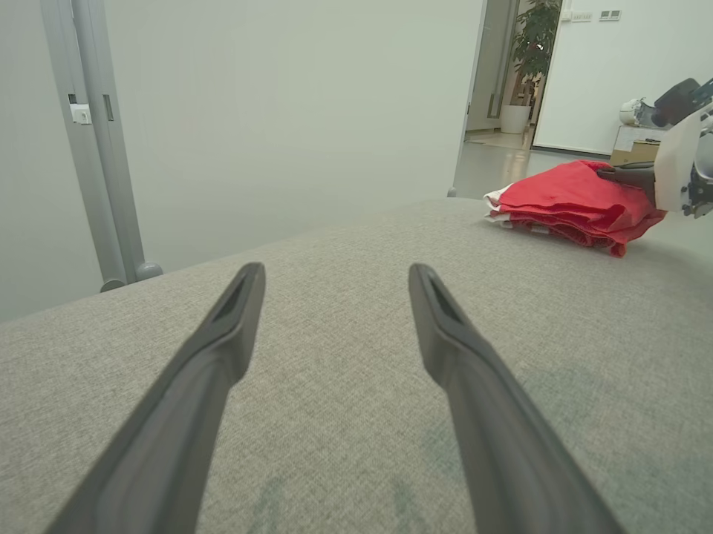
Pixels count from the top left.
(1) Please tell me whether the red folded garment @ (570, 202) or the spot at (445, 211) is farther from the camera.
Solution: spot at (445, 211)
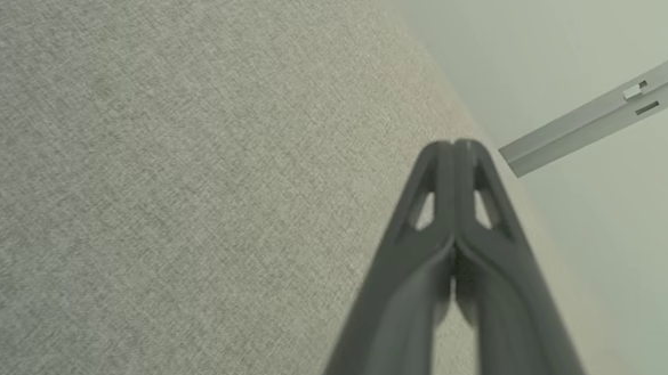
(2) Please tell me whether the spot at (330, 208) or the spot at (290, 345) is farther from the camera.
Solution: spot at (330, 208)
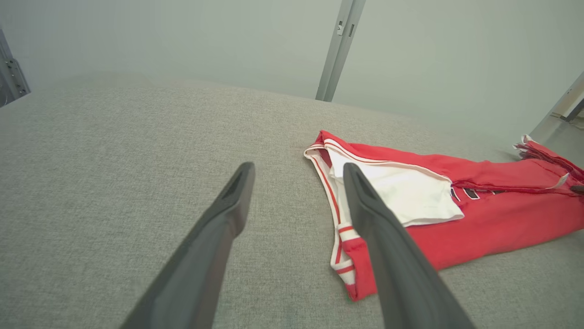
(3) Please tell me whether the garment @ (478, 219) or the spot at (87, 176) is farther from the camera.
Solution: garment @ (478, 219)
